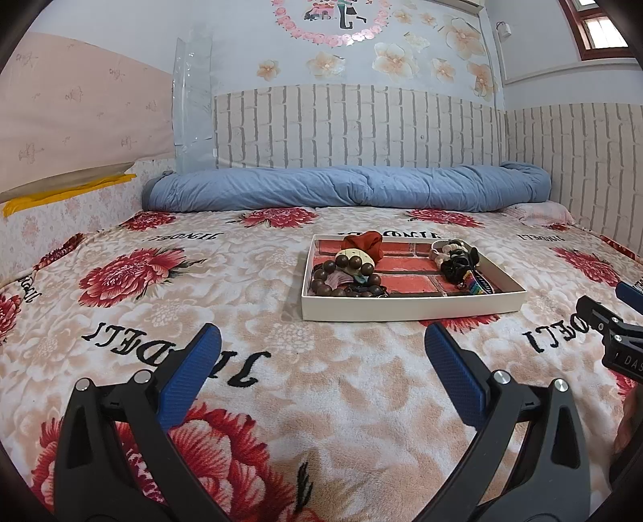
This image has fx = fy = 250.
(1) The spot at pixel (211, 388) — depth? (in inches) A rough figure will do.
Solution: approximately 7 inches
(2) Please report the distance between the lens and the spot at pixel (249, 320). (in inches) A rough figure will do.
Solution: approximately 11 inches
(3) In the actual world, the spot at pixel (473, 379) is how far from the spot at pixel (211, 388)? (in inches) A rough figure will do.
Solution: approximately 8 inches
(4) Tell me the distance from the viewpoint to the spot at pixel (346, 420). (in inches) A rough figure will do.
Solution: approximately 7 inches
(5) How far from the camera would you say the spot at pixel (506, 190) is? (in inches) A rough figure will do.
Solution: approximately 33 inches
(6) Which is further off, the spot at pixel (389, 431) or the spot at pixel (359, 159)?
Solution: the spot at pixel (359, 159)
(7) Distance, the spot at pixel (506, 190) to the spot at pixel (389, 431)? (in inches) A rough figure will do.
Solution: approximately 44 inches
